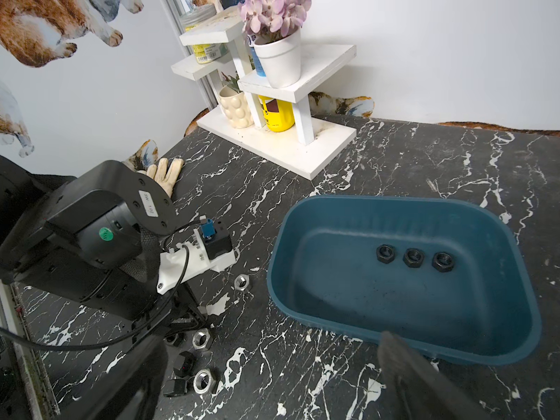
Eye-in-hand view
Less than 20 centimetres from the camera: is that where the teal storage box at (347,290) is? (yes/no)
no
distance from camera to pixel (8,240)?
Approximately 16.4 centimetres.
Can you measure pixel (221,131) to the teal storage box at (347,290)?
~52.7 centimetres
